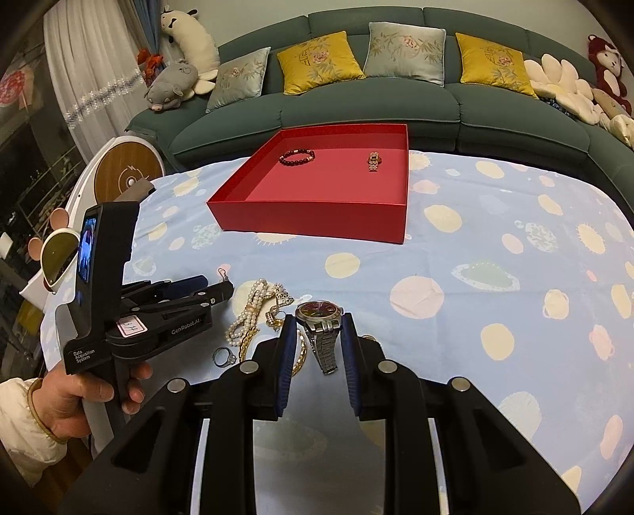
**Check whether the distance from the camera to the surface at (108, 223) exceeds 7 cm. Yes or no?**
Yes

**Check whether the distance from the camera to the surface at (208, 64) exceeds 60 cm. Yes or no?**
Yes

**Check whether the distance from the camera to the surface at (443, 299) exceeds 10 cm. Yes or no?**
Yes

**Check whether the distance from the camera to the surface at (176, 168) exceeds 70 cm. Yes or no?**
Yes

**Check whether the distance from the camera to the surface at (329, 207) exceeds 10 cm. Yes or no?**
Yes

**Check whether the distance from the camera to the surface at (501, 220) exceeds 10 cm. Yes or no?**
Yes

